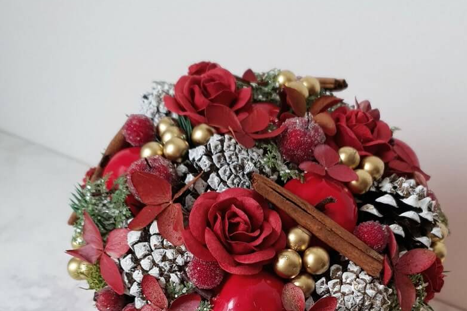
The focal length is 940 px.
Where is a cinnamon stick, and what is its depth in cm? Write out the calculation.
Pixel: (318, 225)
Edge pixels: (252, 177), (381, 270)
Span in pixels = sqrt((381 - 252)^2 + (270 - 177)^2) = 159 px
Actual span: about 7.2 cm
Distance = focal length * actual span / span in pixels = 940 * 7.2 / 159 = 42.6 cm
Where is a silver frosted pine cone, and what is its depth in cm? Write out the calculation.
Pixel: (152, 262)
Edge pixels: (126, 286), (172, 244)
Span in pixels = sqrt((172 - 126)^2 + (286 - 244)^2) = 62 px
Actual span: about 2.8 cm
Distance = focal length * actual span / span in pixels = 940 * 2.8 / 62 = 42.5 cm
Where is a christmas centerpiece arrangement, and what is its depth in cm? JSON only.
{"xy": [255, 280], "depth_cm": 41.2}
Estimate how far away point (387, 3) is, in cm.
54.6
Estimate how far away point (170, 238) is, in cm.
41.5
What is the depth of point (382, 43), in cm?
56.4
